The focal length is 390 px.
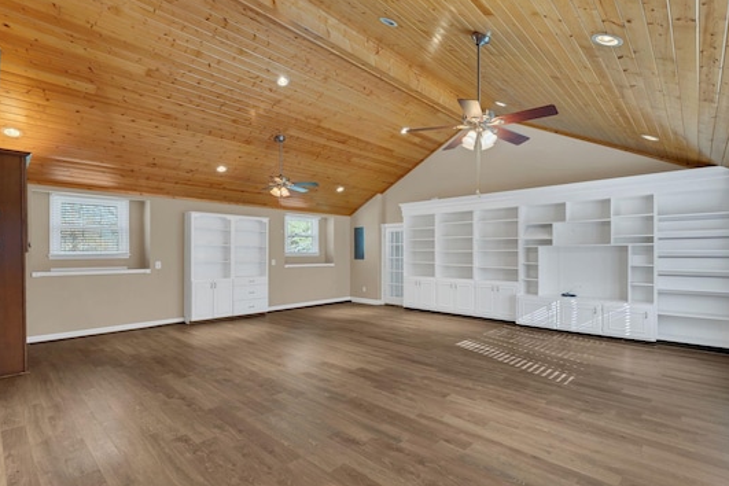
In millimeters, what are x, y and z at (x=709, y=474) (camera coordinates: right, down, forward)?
(2123, 1425, 2235)

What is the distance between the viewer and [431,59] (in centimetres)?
421

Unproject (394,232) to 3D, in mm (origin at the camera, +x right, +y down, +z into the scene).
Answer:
(781, -248, 9823)

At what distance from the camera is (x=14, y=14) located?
359 cm

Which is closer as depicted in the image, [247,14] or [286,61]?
[247,14]

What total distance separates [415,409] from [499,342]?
9.20 feet

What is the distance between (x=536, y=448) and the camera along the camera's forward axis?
8.68ft

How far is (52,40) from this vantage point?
3.90 m

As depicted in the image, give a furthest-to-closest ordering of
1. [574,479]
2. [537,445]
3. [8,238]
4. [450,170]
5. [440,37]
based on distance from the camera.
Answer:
[450,170], [8,238], [440,37], [537,445], [574,479]

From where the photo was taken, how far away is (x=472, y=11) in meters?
2.66

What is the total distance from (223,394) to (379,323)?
13.0 feet

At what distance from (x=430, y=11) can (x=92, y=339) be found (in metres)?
6.66

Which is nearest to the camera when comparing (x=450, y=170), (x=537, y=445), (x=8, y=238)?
(x=537, y=445)

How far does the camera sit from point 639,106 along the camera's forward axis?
11.2 ft

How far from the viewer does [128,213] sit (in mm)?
7354

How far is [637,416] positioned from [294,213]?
7902 millimetres

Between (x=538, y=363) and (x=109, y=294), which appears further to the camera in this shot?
(x=109, y=294)

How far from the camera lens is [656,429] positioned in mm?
2842

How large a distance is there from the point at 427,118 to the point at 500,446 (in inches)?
219

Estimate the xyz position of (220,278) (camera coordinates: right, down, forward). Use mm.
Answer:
(-2824, 704, 8000)

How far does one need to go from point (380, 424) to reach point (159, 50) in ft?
13.8

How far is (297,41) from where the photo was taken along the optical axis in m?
4.44

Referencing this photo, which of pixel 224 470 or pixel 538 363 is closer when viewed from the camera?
pixel 224 470
